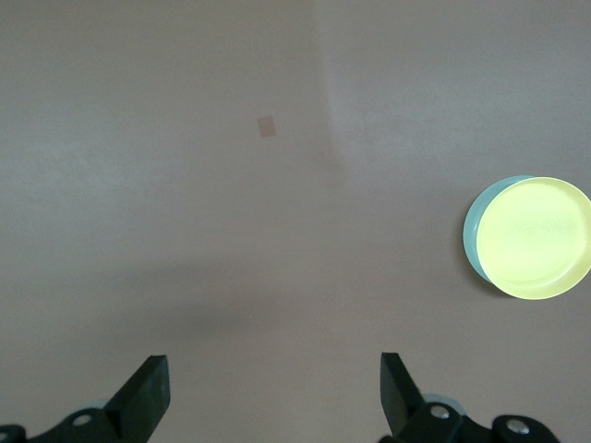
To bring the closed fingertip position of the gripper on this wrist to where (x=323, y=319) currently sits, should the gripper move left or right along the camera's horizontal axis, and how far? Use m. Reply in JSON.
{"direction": "right", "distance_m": 0.051}

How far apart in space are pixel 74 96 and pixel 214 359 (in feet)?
1.54

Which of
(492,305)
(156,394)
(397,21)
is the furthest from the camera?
(492,305)

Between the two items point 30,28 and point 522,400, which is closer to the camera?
point 30,28

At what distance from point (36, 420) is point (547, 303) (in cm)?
87.1

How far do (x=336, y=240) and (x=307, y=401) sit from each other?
277 millimetres

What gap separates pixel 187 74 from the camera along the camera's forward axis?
0.54 meters

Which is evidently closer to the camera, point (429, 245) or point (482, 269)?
point (482, 269)

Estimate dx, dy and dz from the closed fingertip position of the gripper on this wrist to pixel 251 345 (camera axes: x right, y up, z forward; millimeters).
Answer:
(-66, -135, 421)

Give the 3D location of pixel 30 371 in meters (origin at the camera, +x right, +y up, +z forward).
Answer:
(-0.449, -0.245, 0.596)

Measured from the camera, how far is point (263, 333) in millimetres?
582

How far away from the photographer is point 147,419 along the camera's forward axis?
0.421ft

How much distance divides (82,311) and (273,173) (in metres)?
0.39

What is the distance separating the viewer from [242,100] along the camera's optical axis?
0.54 meters

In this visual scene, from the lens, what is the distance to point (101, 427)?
10.0 cm

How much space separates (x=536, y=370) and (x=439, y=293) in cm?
21.1

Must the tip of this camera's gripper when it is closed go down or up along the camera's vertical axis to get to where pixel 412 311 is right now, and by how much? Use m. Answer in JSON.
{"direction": "down", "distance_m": 0.076}

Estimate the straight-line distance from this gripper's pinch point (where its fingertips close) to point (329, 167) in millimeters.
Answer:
420

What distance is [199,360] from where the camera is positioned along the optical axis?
589 millimetres

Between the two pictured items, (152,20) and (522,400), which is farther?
(522,400)

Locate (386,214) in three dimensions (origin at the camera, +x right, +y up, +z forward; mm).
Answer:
(137, 17, 559)

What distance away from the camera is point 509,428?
0.09 m

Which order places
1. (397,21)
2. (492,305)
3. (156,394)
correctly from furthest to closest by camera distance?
1. (492,305)
2. (397,21)
3. (156,394)

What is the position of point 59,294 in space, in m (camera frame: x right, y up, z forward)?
(-0.391, -0.114, 0.581)

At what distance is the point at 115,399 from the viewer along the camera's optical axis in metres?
0.12

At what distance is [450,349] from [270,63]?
1.754 feet

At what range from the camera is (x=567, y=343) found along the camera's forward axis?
577mm
